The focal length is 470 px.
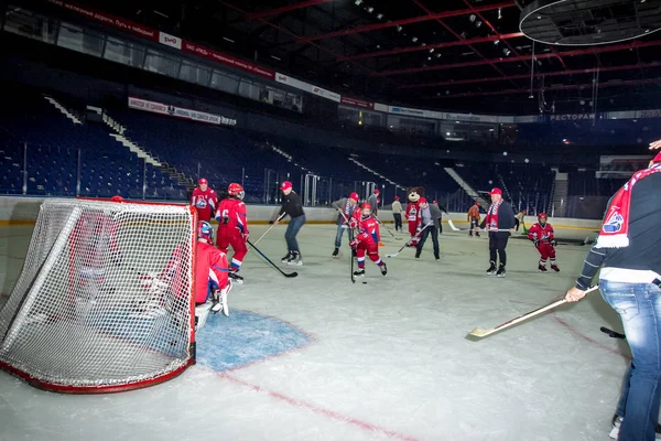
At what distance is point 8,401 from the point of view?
250cm

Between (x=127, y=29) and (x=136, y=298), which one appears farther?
(x=127, y=29)

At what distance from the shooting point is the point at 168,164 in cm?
1836

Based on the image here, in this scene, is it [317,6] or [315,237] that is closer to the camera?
[315,237]

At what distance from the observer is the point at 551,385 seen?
9.89ft

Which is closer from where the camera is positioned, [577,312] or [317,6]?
[577,312]

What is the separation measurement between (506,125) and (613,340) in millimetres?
33184

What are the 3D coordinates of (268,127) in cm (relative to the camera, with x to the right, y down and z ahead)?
(-346, -517, 2630)

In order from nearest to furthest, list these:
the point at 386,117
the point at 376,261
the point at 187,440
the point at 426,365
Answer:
the point at 187,440 → the point at 426,365 → the point at 376,261 → the point at 386,117

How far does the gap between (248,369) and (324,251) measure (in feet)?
24.3

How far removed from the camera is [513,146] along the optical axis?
33.0 meters

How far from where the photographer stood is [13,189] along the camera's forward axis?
41.4 ft

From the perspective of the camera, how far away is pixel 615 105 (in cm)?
3164

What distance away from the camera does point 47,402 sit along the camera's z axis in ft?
8.20

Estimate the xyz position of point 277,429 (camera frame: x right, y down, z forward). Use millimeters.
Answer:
(-260, 1016, 2305)

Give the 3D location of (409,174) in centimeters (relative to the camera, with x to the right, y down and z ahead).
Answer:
(515, -299, 3094)

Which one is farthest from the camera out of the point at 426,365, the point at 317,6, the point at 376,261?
the point at 317,6

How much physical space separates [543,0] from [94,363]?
11156mm

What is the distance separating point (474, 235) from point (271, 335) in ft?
52.3

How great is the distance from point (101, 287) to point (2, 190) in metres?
11.3

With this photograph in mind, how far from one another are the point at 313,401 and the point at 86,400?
122 centimetres

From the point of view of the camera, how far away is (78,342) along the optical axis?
332 cm

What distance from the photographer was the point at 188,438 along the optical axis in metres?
2.21
